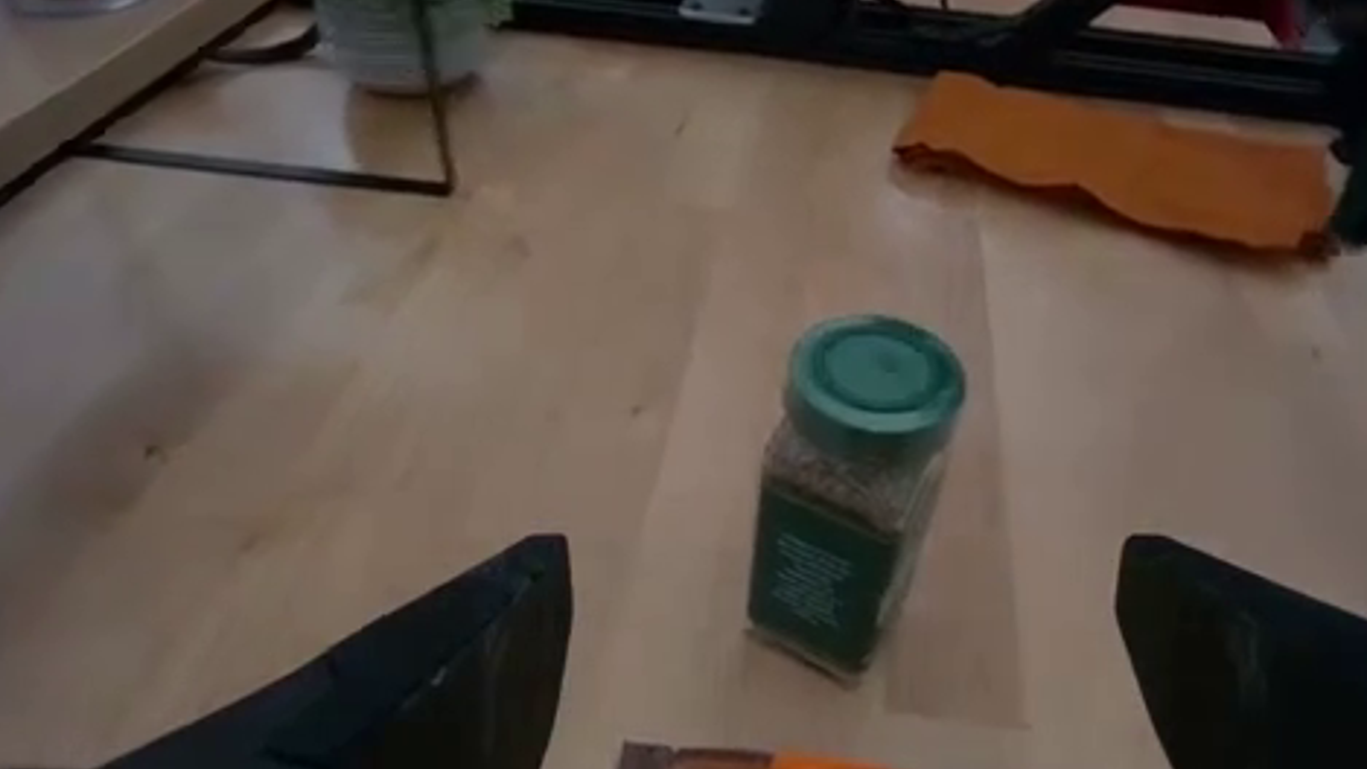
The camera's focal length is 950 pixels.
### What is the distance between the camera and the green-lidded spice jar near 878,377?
23.1cm.

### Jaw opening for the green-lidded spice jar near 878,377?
4.4cm.

